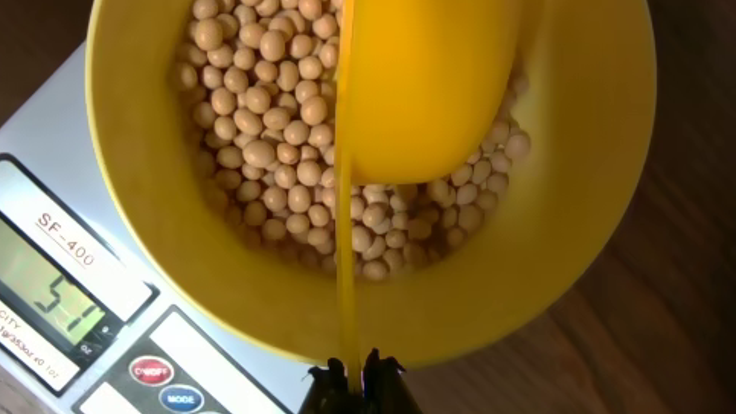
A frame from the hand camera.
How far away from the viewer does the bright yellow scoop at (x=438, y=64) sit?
3.8 inches.

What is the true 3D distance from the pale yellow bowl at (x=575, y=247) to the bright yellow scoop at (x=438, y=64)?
2.1 inches.

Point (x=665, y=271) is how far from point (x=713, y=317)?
1.2 inches.

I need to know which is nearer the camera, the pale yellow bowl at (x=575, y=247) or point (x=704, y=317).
The pale yellow bowl at (x=575, y=247).

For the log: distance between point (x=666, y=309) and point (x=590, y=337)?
1.3 inches.

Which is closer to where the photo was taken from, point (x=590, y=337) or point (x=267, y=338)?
Point (x=267, y=338).

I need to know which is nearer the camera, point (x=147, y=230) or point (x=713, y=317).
Point (x=147, y=230).

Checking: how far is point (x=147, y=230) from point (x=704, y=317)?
8.6 inches.

